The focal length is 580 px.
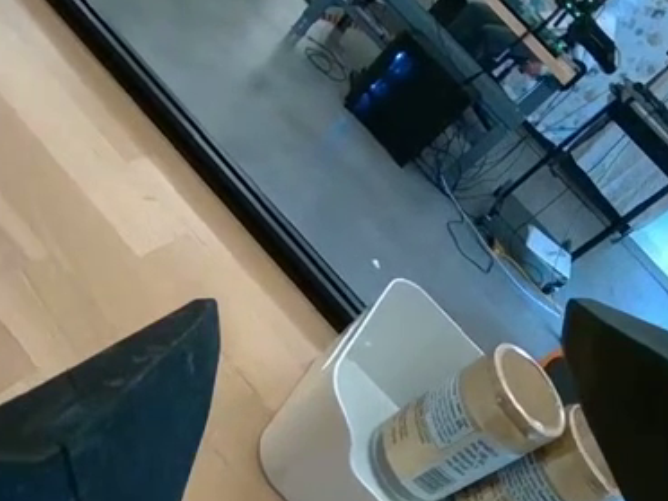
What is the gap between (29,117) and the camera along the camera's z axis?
37.4cm

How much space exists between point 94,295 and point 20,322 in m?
0.043

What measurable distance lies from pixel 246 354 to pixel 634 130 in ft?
9.568

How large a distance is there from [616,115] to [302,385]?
2.958 meters

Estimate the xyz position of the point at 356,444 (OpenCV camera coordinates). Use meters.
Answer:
(0.015, 0.124, 0.379)

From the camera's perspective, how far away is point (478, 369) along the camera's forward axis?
0.335 metres

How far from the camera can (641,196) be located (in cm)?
331.6

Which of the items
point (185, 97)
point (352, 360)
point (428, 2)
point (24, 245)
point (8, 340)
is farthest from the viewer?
point (428, 2)

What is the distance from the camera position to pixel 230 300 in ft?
1.284

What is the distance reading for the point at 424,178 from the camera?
305.1 centimetres

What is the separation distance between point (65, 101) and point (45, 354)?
0.199 meters

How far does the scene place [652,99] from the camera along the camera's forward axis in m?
2.665

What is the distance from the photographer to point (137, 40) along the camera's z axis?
6.993 ft

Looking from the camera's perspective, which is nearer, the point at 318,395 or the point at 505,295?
the point at 318,395

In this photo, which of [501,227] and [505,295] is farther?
[501,227]

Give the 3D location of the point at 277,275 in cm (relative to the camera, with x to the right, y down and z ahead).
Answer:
(-4.2, 1.8, 43.7)

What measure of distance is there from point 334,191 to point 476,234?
40.09 inches

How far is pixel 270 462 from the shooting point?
0.323m

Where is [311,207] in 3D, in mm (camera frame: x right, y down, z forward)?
(-83, -163, 2196)

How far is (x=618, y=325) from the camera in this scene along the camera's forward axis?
0.310 ft

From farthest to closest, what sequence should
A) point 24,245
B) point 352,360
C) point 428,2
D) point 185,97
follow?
1. point 428,2
2. point 185,97
3. point 352,360
4. point 24,245

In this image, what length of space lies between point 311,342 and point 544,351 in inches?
101.01

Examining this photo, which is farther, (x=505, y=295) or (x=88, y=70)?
(x=505, y=295)
